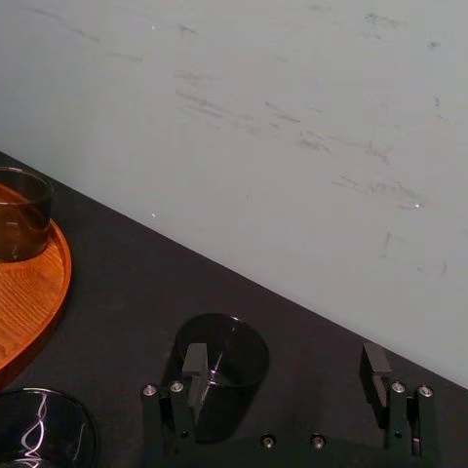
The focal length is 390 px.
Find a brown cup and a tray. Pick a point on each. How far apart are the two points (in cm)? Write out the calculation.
Brown cup: at (22, 214), depth ≈ 31.2 cm
Tray: at (10, 302), depth ≈ 29.2 cm
Offset across the image ≈ 7.0 cm
Depth offset = 31.2 − 29.2 = 2.0 cm
Distance = √(offset across the image² + depth offset²) = √(7.0² + 2.0²) = 7.3 cm
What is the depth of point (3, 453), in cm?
19.2
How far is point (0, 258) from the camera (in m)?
0.32
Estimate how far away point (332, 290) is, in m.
0.43
